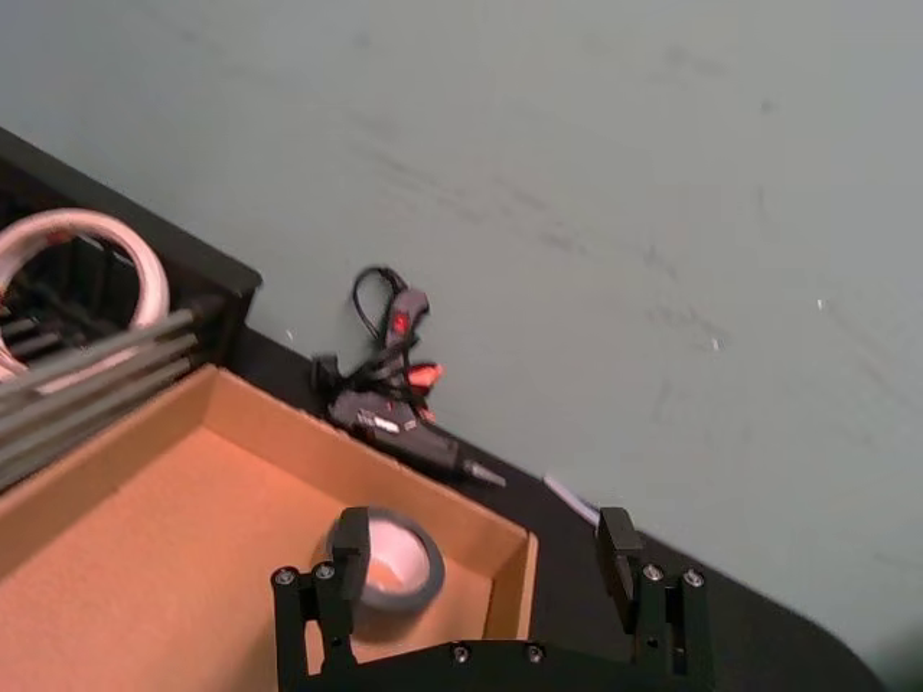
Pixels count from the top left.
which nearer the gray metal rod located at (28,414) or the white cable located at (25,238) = the gray metal rod
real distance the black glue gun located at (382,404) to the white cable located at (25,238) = 21 cm
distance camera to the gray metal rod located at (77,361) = 22 cm
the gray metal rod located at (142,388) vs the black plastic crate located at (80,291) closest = the gray metal rod
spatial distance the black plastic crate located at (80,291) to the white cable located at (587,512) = 36 cm
